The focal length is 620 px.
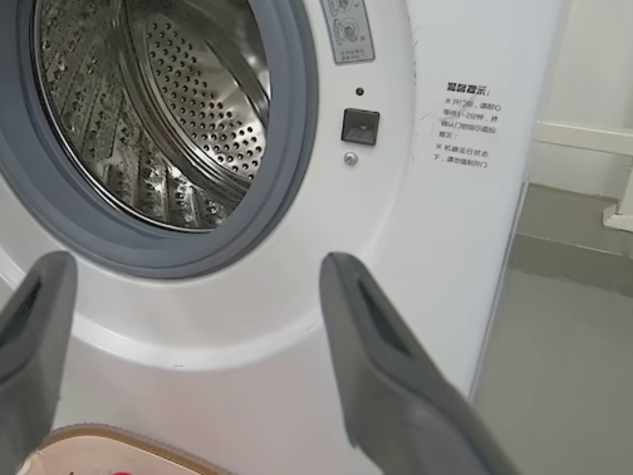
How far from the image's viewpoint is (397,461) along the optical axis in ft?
0.26

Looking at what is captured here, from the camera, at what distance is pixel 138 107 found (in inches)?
33.17

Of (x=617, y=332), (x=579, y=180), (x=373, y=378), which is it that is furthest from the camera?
(x=579, y=180)

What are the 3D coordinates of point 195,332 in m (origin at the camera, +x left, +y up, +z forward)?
(0.106, -0.084, 0.535)

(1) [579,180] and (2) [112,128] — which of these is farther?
(1) [579,180]

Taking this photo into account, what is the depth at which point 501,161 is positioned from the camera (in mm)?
376

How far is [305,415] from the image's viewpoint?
1.651 ft

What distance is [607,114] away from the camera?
1327 millimetres

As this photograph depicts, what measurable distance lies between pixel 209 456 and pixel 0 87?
396mm

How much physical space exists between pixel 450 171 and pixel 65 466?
45.3 centimetres

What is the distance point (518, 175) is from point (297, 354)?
20.5cm

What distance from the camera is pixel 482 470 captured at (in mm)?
72

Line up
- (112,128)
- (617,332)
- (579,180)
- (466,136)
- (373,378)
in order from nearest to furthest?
(373,378) → (466,136) → (112,128) → (617,332) → (579,180)

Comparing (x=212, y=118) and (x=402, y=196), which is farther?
(x=212, y=118)

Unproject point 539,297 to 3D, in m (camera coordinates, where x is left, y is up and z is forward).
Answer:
(-0.380, -0.104, 1.198)

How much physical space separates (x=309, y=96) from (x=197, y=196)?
0.42 metres

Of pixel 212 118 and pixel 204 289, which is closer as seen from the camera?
pixel 204 289

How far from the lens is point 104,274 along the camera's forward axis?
1.807ft

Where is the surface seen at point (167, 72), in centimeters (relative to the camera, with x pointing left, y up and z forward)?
(20.8, 23.2, 84.2)

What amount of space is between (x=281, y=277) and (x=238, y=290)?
0.04 metres

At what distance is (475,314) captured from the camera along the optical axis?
41.9 centimetres

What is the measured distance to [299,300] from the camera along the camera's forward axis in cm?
48.3

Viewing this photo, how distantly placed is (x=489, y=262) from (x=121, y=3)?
644 mm
